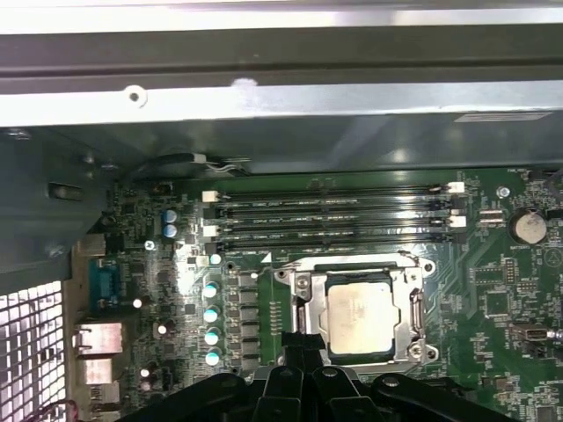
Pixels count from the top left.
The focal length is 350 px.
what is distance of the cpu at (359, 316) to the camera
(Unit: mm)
217 millimeters.
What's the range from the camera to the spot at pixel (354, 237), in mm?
225 millimeters.
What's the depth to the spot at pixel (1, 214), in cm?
11.1 centimeters.
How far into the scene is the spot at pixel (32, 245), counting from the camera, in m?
0.135 meters.
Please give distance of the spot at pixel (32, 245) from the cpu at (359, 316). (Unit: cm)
17.5 centimeters.
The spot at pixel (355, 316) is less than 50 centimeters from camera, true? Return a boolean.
True
